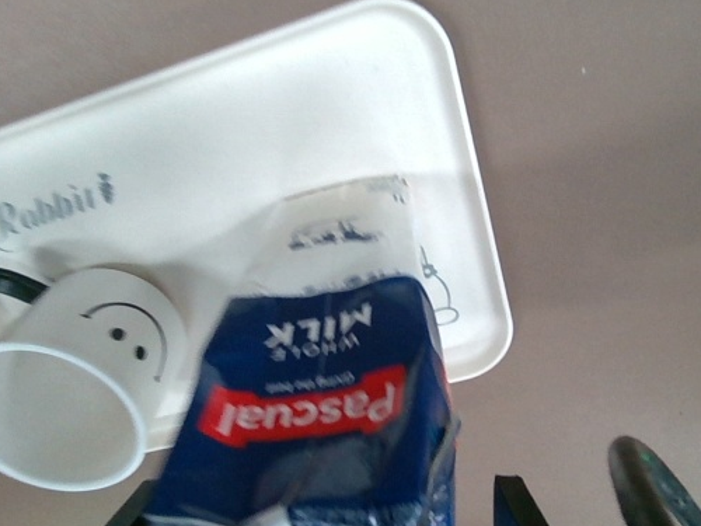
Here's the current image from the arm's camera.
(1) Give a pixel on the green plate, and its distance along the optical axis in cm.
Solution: not visible
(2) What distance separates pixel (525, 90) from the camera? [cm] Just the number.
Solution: 27
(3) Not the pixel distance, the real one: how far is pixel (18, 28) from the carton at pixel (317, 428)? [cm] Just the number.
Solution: 25
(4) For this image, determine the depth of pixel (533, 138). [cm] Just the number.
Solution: 28
